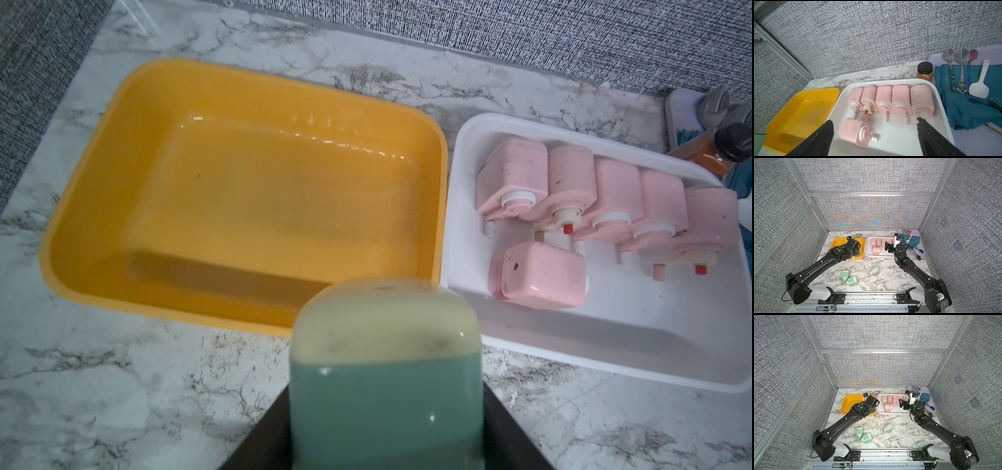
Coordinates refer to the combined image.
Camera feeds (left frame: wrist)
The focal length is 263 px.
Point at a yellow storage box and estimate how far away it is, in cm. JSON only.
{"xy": [243, 195], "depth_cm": 32.0}
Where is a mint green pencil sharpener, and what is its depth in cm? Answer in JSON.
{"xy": [386, 366], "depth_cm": 6.7}
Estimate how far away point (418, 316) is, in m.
0.07
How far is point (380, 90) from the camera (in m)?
0.39
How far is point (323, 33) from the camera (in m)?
0.40
